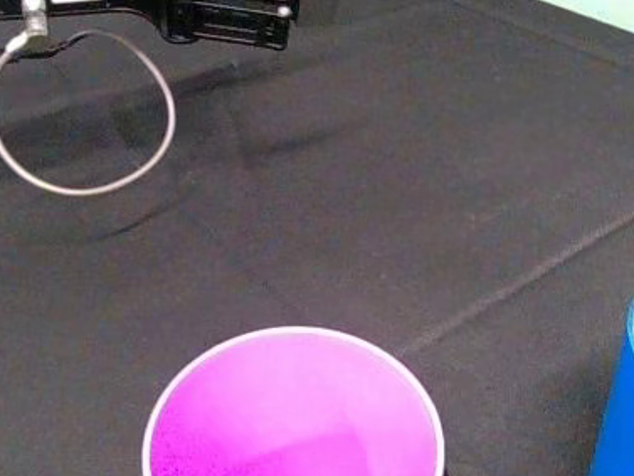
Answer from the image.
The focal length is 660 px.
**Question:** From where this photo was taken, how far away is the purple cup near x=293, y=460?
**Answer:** 18.3 centimetres

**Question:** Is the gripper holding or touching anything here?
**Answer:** No gripper fingers can be clearly seen holding anything.

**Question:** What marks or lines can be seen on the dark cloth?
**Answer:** Creases and faint wrinkles

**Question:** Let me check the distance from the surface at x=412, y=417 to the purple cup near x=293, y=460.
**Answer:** 4.3 centimetres

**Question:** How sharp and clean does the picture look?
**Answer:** Somewhat grainy and soft

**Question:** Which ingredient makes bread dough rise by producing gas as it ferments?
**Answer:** Yeast

